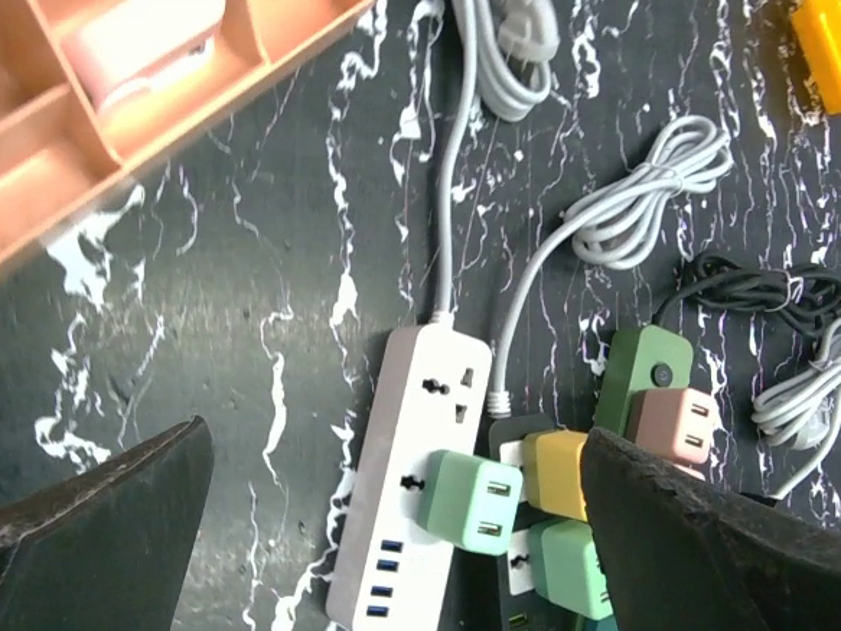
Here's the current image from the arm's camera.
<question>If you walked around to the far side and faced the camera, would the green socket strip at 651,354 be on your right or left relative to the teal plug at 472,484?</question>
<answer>left</answer>
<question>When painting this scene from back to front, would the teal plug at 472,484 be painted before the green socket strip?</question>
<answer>no</answer>
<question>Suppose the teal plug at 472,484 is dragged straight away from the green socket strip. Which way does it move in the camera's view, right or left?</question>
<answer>left</answer>
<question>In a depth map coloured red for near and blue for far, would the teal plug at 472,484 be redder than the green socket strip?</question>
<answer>yes</answer>
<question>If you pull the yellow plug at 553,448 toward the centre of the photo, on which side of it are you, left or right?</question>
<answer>left</answer>
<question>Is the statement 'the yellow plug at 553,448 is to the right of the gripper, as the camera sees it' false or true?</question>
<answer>true</answer>
